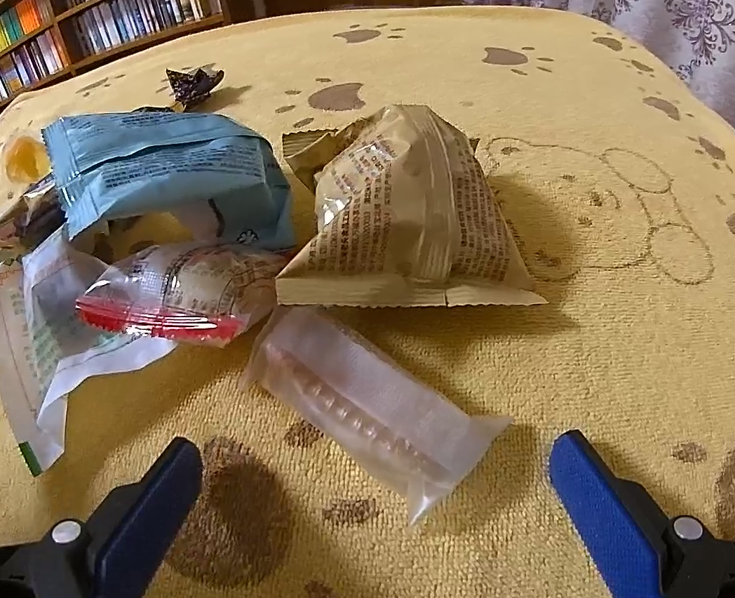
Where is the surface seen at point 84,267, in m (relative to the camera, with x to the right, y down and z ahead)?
(-0.106, -0.013, 0.136)

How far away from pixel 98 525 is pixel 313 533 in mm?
56

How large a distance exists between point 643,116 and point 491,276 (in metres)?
0.205

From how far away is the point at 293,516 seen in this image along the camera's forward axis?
0.105 metres

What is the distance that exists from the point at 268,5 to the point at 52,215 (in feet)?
5.633

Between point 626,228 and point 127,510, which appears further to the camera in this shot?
point 626,228

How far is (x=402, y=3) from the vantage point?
1.363 m

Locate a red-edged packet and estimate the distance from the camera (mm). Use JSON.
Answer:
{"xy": [175, 299], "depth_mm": 105}

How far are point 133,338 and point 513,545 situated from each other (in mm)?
135

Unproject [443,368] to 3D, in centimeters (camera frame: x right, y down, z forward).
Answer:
(2.3, 2.1, 12.9)

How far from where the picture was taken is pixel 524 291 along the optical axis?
13.2 cm

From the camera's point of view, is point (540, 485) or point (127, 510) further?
point (540, 485)

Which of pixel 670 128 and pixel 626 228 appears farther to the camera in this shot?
pixel 670 128

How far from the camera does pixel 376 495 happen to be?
0.107 meters

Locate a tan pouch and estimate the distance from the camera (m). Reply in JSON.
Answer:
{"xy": [414, 225], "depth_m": 0.117}

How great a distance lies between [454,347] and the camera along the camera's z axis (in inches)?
5.23

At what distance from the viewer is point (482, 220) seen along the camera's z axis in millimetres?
126

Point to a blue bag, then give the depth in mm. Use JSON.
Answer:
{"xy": [168, 180], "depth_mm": 116}

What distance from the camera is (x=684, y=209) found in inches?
6.48

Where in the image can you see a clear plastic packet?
[372,404]

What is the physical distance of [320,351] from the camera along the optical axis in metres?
0.116
